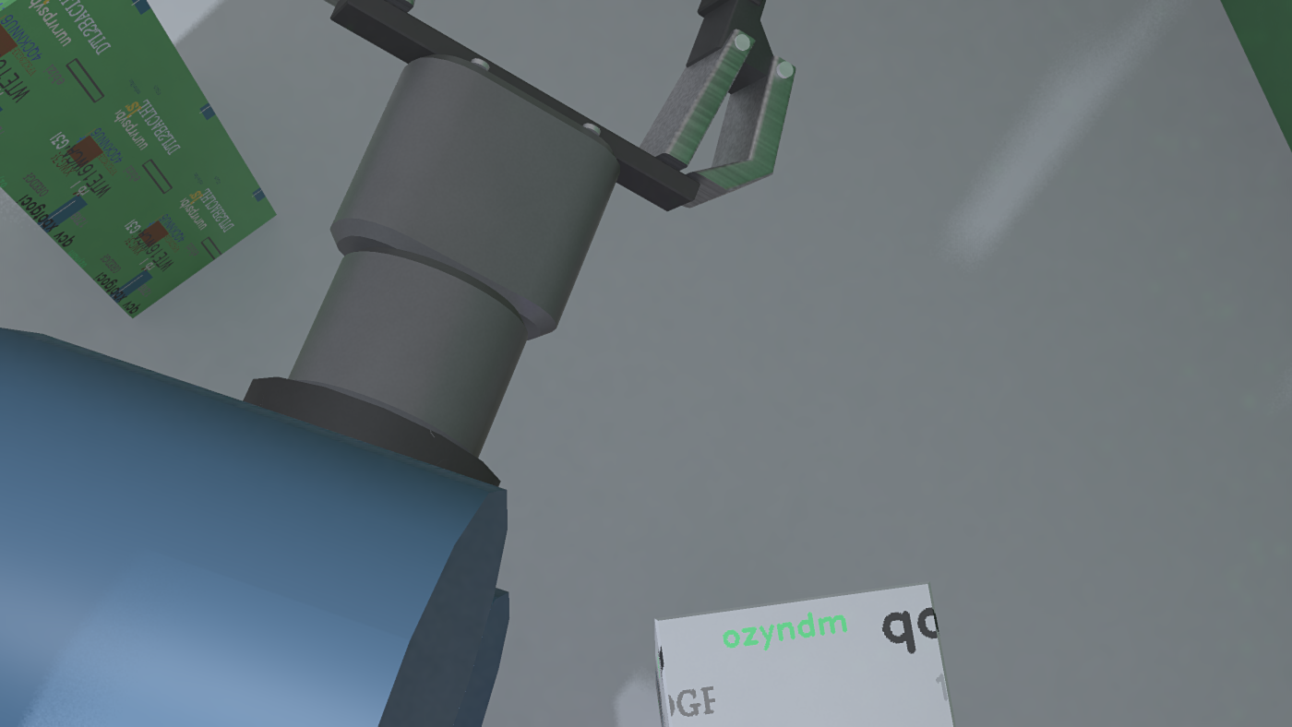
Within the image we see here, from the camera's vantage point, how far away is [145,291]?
2.184 feet

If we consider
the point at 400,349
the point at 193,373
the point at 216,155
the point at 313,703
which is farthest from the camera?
the point at 193,373

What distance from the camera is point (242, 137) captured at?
697mm

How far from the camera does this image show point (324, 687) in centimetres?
27.3

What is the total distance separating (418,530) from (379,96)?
44.0 centimetres

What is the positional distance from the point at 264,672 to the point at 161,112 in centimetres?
33.6

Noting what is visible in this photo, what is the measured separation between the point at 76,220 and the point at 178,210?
4.9 cm

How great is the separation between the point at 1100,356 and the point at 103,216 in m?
0.370

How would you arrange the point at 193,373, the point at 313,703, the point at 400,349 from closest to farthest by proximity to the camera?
the point at 313,703
the point at 400,349
the point at 193,373

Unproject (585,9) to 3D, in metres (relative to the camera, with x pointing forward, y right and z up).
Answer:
(0.711, -0.025, 0.144)

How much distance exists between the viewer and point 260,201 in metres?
0.669

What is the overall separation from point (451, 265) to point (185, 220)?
24.1cm

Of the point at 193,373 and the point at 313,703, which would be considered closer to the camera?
the point at 313,703

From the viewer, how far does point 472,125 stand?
1.444 ft

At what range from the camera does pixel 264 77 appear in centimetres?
70.4

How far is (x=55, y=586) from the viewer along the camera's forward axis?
0.278 m

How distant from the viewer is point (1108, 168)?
0.691m

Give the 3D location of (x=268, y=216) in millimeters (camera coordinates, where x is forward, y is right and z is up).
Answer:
(684, -147, 57)

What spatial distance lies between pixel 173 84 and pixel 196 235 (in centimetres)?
10.6

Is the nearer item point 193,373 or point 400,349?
point 400,349

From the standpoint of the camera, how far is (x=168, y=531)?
0.282 metres

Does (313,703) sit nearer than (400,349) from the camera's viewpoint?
Yes

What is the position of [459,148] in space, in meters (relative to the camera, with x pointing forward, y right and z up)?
(0.438, -0.047, 0.054)
